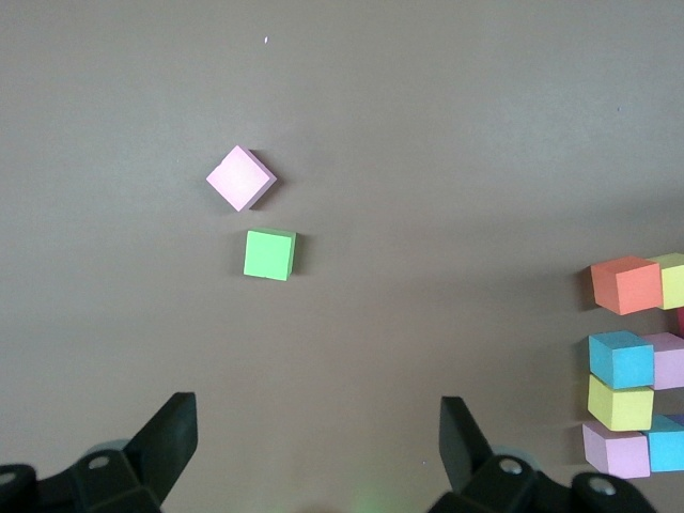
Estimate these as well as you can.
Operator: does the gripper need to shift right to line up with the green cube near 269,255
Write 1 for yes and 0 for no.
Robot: 0
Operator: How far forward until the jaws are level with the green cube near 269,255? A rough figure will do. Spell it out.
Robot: forty centimetres
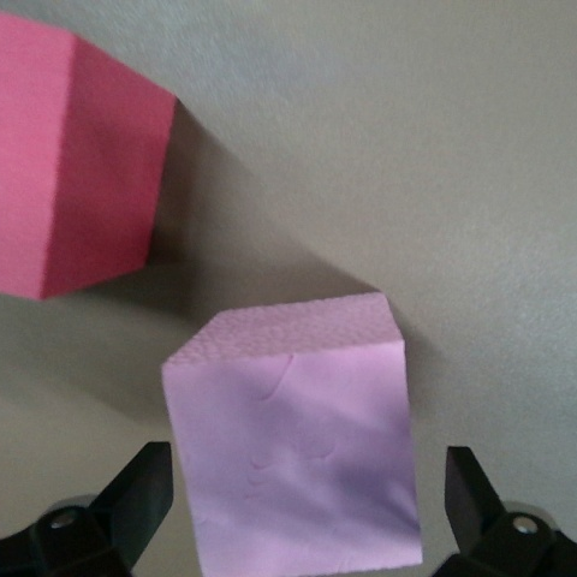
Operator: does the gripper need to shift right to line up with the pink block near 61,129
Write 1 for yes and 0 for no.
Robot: 0
